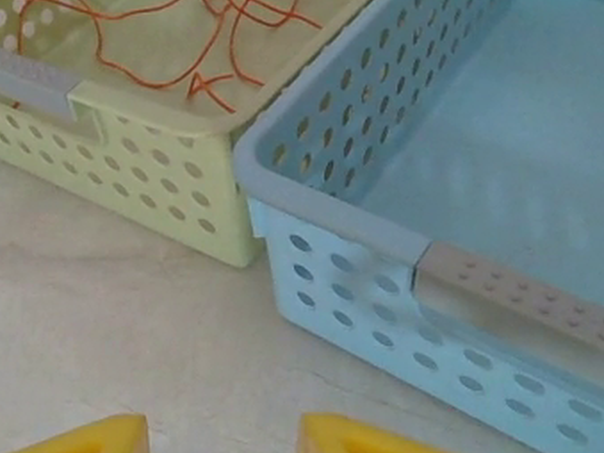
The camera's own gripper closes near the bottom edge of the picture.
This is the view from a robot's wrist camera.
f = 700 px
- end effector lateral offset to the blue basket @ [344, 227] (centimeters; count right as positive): 3
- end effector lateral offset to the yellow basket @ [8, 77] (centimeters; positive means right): -8
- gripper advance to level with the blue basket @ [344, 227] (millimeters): 92
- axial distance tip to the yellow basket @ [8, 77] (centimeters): 18
